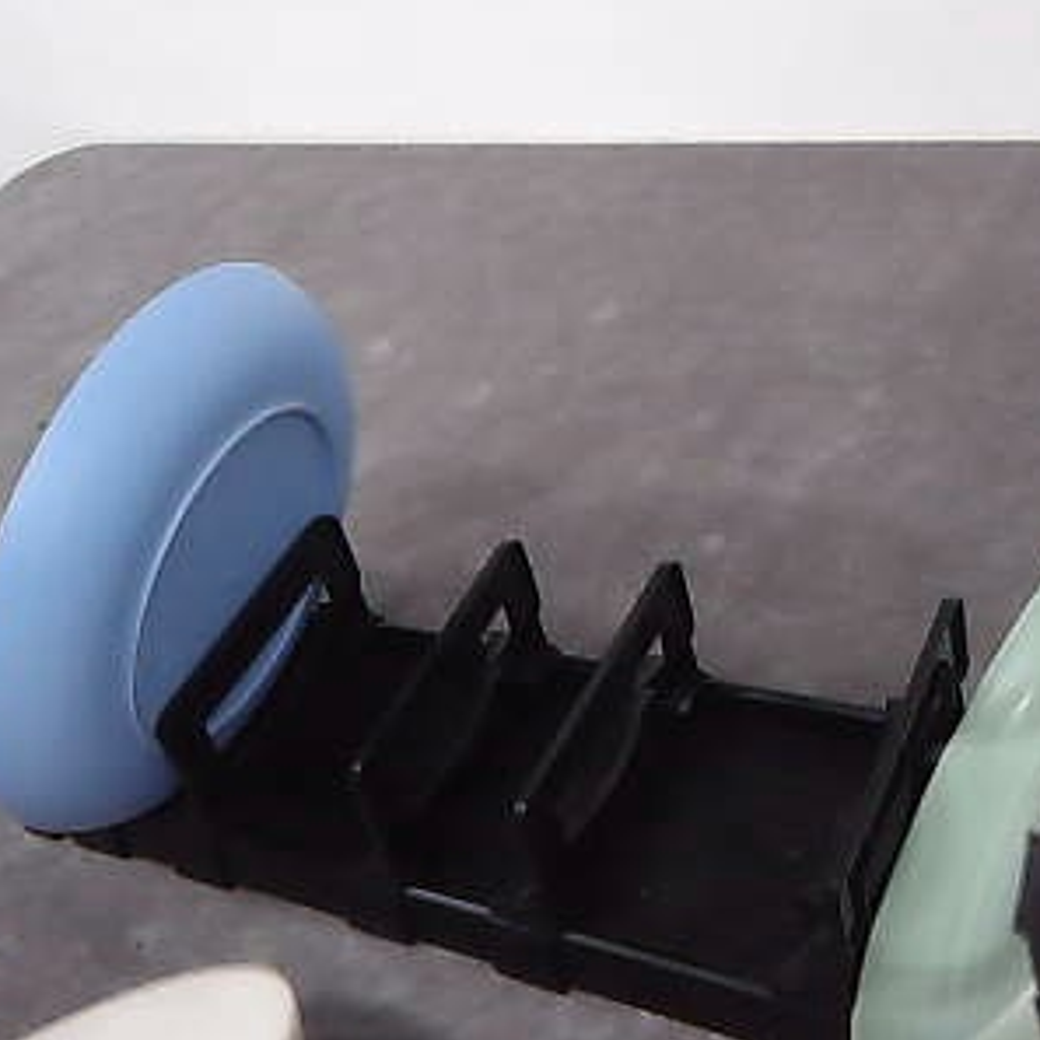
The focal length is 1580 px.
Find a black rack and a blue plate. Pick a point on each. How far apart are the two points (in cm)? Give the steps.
Black rack: at (646, 831), depth ≈ 50.5 cm
Blue plate: at (194, 446), depth ≈ 46.8 cm
Offset in the image plane ≈ 18.4 cm
Depth offset = 50.5 − 46.8 = 3.7 cm
Distance = √(offset in the image plane² + depth offset²) = √(18.4² + 3.7²) = 18.8 cm
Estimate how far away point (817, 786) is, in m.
0.499
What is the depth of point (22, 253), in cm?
101.8
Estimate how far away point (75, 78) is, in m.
1.075
